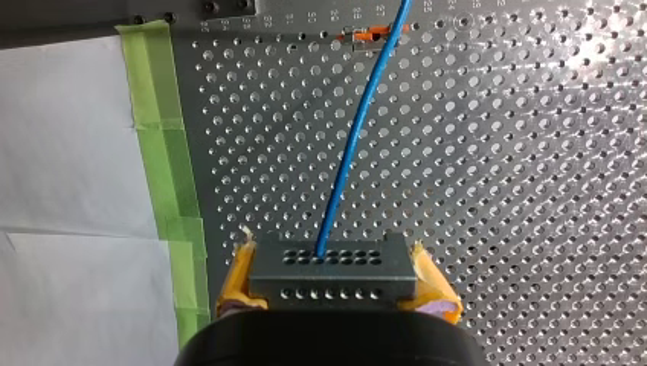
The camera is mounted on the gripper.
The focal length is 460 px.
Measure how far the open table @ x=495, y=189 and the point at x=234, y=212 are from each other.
10.1 in.

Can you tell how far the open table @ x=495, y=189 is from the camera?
17.0 in.

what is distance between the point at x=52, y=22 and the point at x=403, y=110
13.8 in.

